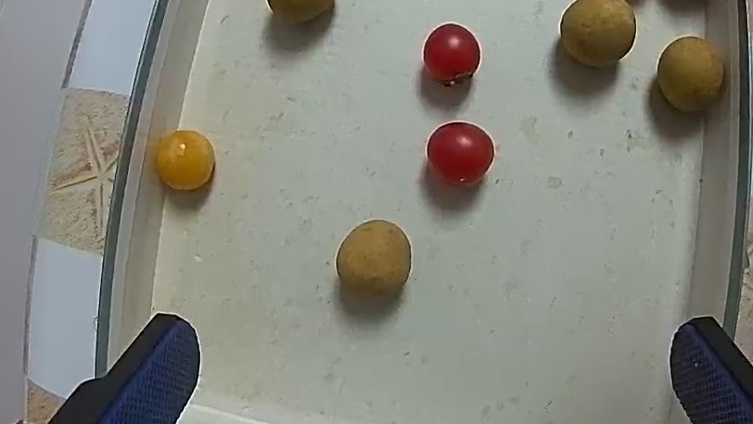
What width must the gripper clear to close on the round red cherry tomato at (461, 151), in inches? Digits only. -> 0.9
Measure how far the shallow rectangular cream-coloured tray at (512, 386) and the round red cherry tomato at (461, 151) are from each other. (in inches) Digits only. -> 3.4
